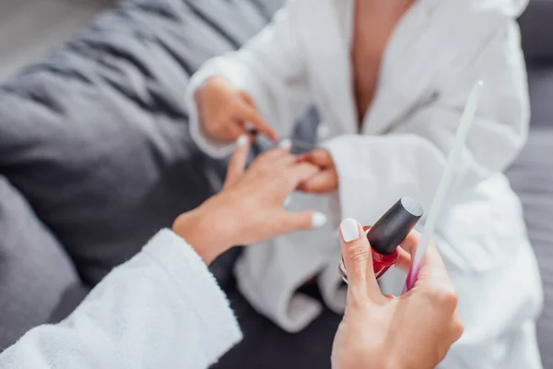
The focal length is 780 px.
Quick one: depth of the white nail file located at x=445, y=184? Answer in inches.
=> I'd say 17.1in.
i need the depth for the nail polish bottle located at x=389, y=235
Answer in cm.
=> 44.8cm or so.
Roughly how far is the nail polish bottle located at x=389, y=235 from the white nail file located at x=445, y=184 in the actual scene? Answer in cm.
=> That's roughly 4.4cm.
